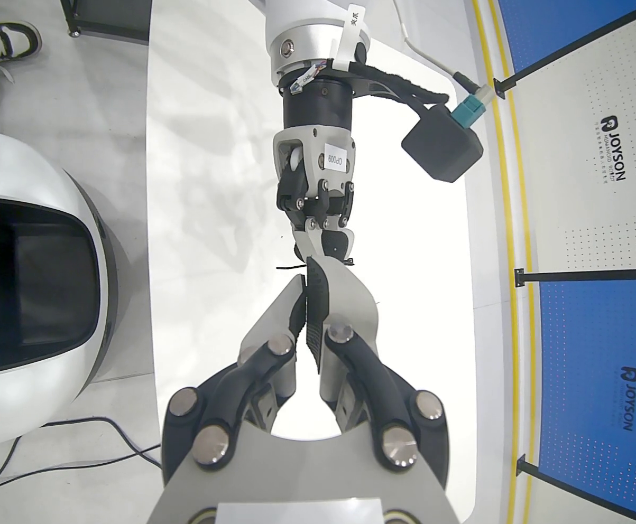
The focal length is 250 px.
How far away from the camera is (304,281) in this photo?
0.12 metres

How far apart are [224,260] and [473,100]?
281 mm

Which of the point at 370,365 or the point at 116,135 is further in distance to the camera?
the point at 116,135

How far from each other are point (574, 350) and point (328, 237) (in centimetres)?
191.9

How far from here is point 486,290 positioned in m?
1.45

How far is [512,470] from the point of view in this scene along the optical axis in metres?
1.60

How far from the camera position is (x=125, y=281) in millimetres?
701

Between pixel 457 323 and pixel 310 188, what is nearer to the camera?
pixel 310 188

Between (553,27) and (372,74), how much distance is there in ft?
6.89

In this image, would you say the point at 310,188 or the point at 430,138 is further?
the point at 310,188

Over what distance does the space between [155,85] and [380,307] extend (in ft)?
1.42

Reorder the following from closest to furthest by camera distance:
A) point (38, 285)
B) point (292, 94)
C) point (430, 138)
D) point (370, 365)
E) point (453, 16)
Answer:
1. point (370, 365)
2. point (430, 138)
3. point (292, 94)
4. point (38, 285)
5. point (453, 16)

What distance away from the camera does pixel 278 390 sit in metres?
0.08

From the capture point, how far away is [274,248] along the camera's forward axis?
1.120 ft

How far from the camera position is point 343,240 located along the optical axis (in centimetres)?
23.1

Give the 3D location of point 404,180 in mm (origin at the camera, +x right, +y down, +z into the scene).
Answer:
(154, -143, 464)

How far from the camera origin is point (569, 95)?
129.9 cm

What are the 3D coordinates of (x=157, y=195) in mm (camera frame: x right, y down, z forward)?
(-181, -72, 277)

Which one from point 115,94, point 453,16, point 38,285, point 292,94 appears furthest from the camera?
point 453,16

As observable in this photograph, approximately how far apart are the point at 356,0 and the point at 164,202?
25.8 centimetres

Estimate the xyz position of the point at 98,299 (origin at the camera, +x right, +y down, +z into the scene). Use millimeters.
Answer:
(-447, 79, 498)

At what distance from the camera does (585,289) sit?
1321 mm

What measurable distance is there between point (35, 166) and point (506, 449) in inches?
96.86
